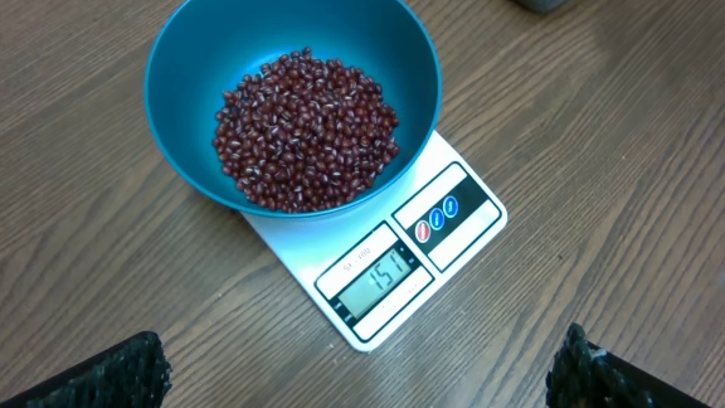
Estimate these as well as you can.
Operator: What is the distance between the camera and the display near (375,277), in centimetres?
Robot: 28.5 centimetres
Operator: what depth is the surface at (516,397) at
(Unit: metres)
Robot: 0.281 metres
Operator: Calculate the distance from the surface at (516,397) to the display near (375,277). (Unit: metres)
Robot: 0.130 metres
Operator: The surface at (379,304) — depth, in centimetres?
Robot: 28.1 centimetres
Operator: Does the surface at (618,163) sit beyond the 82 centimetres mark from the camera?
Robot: No
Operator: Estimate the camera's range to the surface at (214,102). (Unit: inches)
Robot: 11.4 inches
